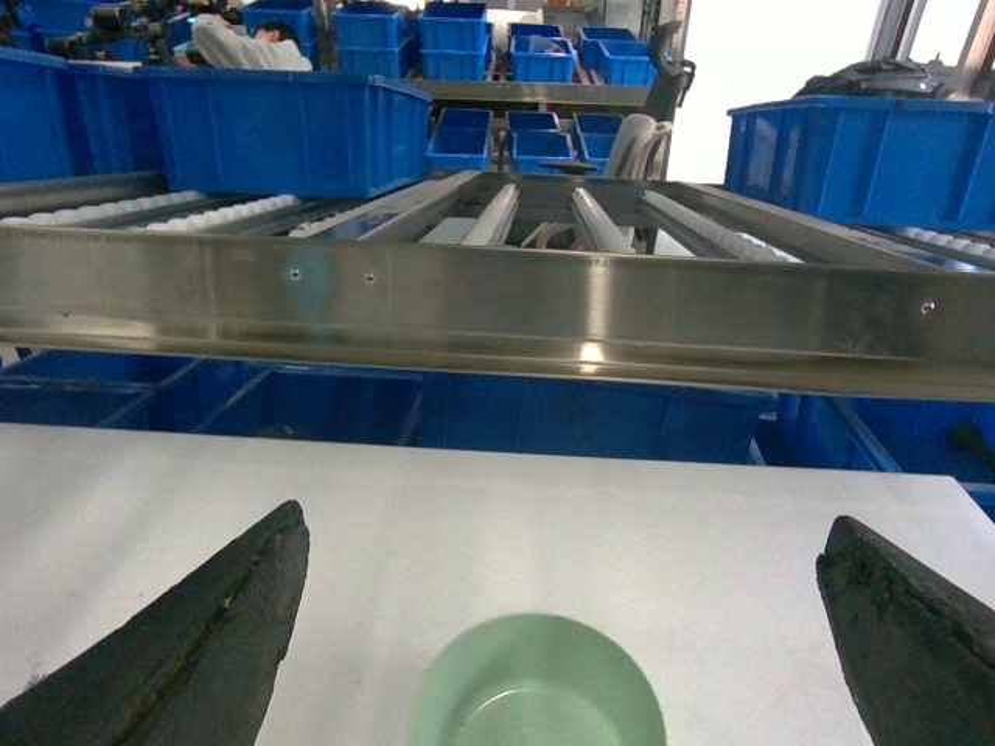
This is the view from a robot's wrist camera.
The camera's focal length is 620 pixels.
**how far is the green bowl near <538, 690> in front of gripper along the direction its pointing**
Roughly 145 mm.

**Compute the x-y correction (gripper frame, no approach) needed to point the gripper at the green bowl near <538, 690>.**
Right 5 mm; down 261 mm.

